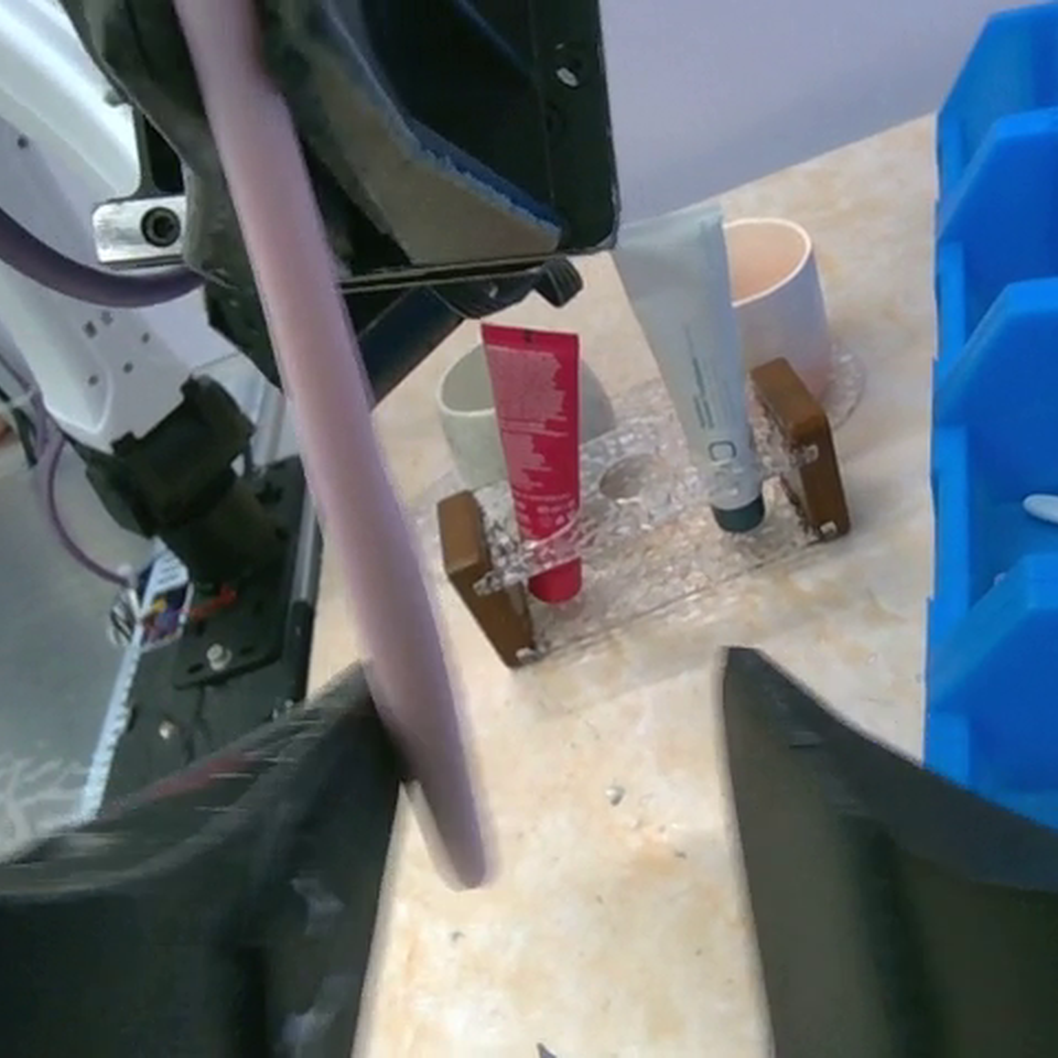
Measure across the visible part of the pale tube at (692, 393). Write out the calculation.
Actual span ≈ 13.3 cm
Endpoints: (665, 216), (709, 500)
Span in pixels = √((709 − 665)² + (500 − 216)²) = 287 px
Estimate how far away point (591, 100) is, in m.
0.142
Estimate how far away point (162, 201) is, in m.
0.145
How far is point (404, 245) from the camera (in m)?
0.135
